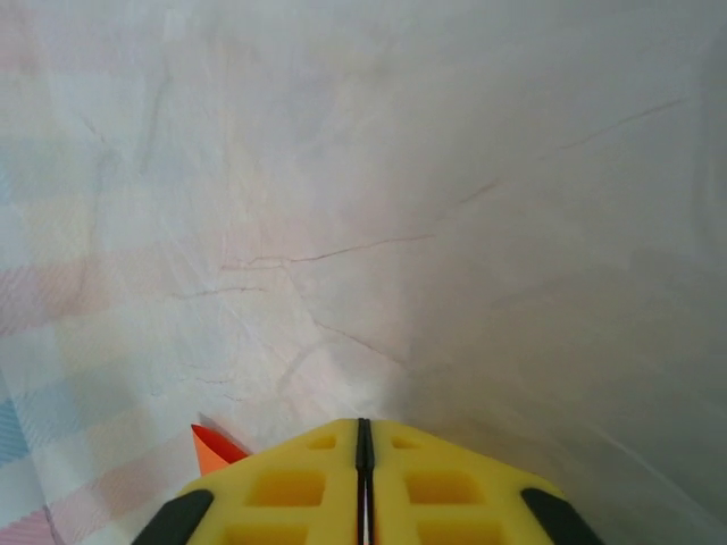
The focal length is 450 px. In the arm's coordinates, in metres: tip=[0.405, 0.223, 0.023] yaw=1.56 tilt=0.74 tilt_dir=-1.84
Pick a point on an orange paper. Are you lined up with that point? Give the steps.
Orange paper: at (216, 449)
Where the gripper would land if lowered straight down: (397, 418)
Offset right in the picture ≈ -0.083 m
Offset up in the picture ≈ -0.050 m
Picture right, in the arm's axes = (cos(yaw), sin(yaw)) = (cos(1.56), sin(1.56)) = (0.011, 1.000)
Picture up, in the arm's axes = (-sin(yaw), cos(yaw)) = (-1.000, 0.011)
Move = offset right * picture right + offset up * picture up = -0.083 * (0.011, 1.000) + (-0.050) * (-1.000, 0.011) = (0.049, -0.084) m
New position = tip + move = (0.405, 0.223) + (0.049, -0.084) = (0.454, 0.139) m
Length of the move = sqrt(0.049^2 + (-0.084)^2) = 0.097 m
Lined up (within 0.02 m)? 0.097 >= 0.02, so no
